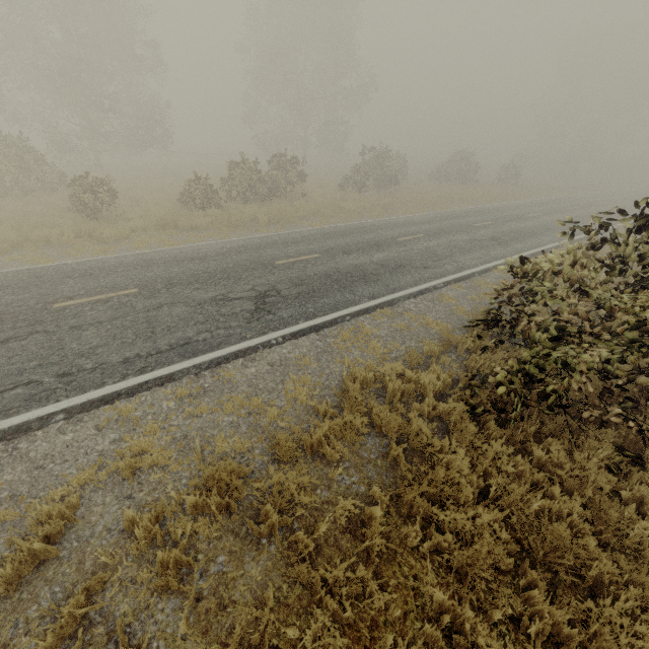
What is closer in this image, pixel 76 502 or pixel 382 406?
pixel 76 502

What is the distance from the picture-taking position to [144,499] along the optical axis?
4.04 meters

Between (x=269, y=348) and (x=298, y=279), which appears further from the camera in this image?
(x=298, y=279)

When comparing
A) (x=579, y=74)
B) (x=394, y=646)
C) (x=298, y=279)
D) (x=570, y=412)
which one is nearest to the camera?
(x=394, y=646)

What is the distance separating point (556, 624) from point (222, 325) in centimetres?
679

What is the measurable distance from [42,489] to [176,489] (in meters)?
1.66

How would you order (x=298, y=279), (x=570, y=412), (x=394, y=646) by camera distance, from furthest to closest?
(x=298, y=279)
(x=570, y=412)
(x=394, y=646)

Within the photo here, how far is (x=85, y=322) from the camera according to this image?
6973mm

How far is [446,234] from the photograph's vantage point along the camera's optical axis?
49.1 feet

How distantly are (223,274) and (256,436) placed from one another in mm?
5988

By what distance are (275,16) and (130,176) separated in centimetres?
2227

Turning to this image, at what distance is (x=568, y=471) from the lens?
15.0ft

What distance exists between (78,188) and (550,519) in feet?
60.8

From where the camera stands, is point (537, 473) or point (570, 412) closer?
point (537, 473)

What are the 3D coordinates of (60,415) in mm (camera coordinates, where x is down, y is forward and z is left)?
(1394, 4984, 4058)

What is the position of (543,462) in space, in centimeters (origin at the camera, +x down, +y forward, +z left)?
(207, 485, -327)

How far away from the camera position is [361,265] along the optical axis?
1094 cm

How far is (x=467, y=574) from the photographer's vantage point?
11.6ft

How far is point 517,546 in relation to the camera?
368 cm

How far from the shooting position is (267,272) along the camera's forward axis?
9938 mm

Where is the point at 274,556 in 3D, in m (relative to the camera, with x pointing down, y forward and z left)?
(2.60, 3.63, 0.56)
